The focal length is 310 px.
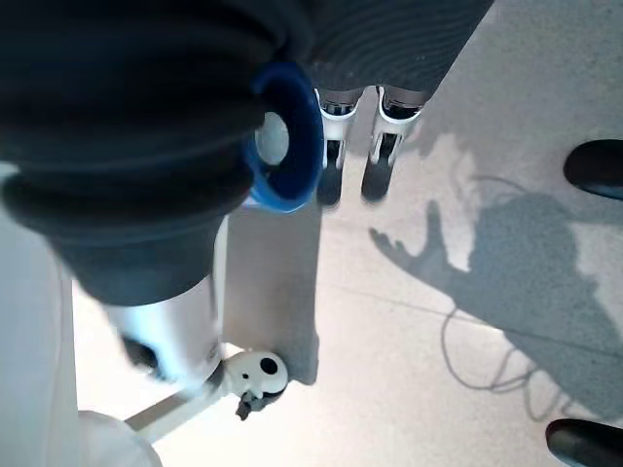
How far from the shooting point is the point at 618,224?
1.277 ft

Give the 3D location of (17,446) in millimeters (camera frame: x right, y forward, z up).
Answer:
(-151, 162, -107)

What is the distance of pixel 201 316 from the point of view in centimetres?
11.3

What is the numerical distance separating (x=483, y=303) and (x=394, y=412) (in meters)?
0.263

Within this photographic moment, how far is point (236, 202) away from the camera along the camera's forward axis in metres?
0.070

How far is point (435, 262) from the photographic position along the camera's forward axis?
511 millimetres

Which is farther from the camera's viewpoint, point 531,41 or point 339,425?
point 339,425

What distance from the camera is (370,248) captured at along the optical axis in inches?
22.34

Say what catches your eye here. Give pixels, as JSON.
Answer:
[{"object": "bed caster", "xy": [255, 375]}]

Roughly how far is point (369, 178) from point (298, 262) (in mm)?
479

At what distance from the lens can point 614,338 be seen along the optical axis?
1.325ft

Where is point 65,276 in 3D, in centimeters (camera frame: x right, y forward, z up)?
(-13.6, 18.1, -1.7)

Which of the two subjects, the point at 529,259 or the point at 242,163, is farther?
the point at 529,259

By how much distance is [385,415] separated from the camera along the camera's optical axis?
0.583 meters

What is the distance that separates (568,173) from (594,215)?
0.209 ft

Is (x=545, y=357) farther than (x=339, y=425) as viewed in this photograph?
No

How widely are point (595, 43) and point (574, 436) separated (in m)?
0.530

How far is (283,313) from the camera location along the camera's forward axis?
693 mm
